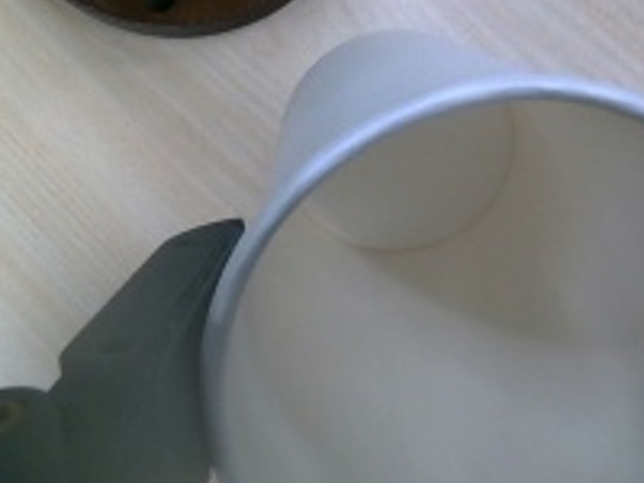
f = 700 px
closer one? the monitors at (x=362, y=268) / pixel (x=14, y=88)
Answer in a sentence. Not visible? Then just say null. null
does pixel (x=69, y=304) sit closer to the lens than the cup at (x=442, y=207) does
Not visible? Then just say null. Nope
